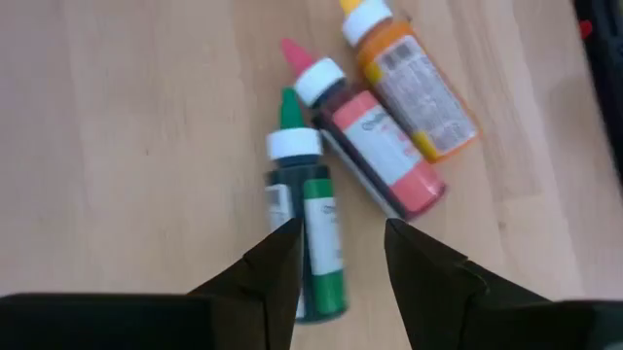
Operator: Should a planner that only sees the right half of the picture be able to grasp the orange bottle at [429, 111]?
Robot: Yes.
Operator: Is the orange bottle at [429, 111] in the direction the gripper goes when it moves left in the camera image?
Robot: No.
